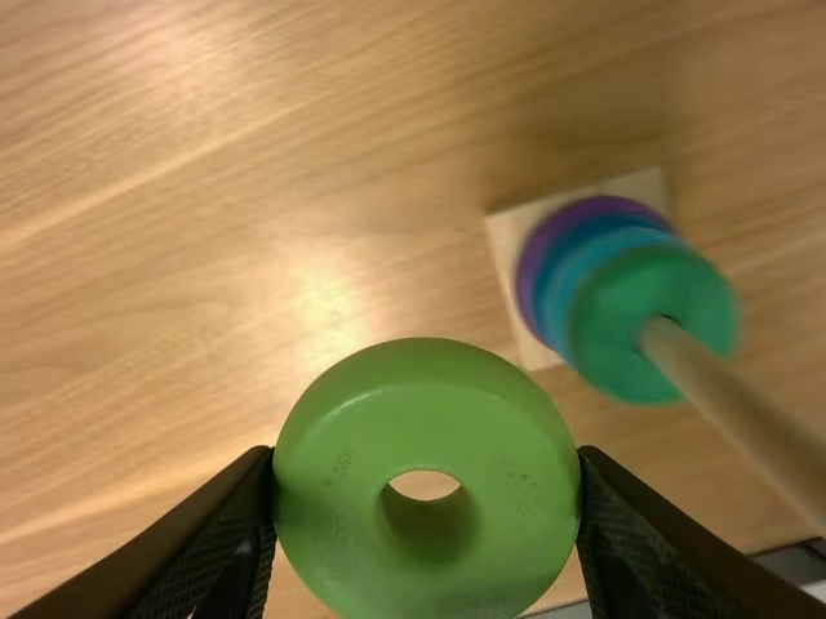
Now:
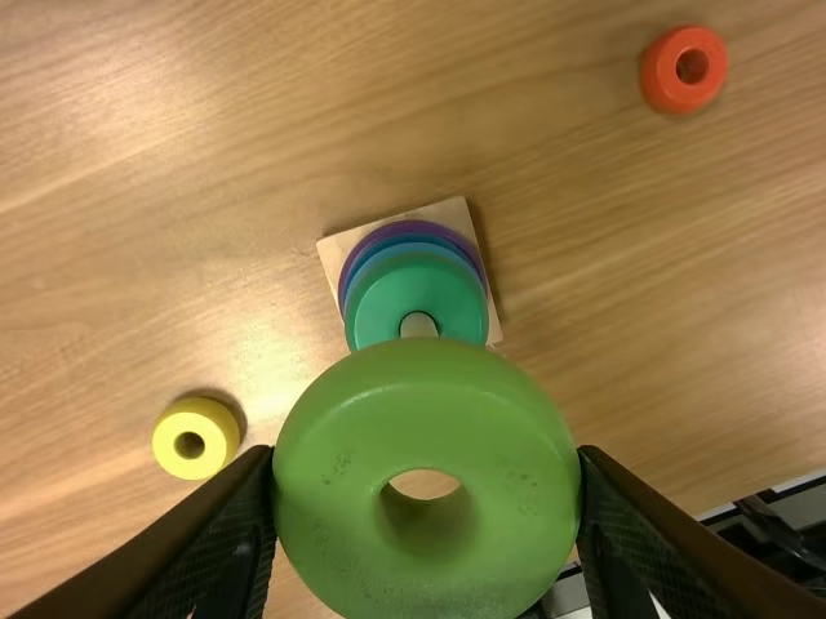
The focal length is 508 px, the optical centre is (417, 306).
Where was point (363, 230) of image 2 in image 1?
[540, 206]
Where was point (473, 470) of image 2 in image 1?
moved
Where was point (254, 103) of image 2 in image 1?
[418, 55]
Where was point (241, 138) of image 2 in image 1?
[401, 97]
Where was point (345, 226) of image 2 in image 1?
[519, 199]
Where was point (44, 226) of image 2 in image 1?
[182, 199]
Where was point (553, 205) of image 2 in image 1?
[757, 174]
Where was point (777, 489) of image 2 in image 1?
out of view
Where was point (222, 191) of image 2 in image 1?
[377, 159]
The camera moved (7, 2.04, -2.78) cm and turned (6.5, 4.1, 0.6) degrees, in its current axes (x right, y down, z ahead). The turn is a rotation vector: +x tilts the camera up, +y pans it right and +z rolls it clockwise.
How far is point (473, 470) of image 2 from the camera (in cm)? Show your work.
Same point in image 1: it moved, so can't triangulate
Depth by eye ≈ 8.5 cm
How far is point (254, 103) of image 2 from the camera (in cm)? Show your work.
Same point in image 1: (418, 55)
Lens distortion: small
Corrected for the turn = (418, 55) rotated by (-6.5, -4.1, -0.6) degrees = (380, 123)
Disparity in x = 380 − 254 = 126 px
Pixels from centre = 380 − 417 = -37 px
Depth = (focal length × move right − pixels from centre × move ahead) ÷ disparity = (508 × 7 − (-37) × (-2.78)) ÷ 126 = (3556 − 102.86) ÷ 126 = 3453.14 ÷ 126 = 27.4 cm
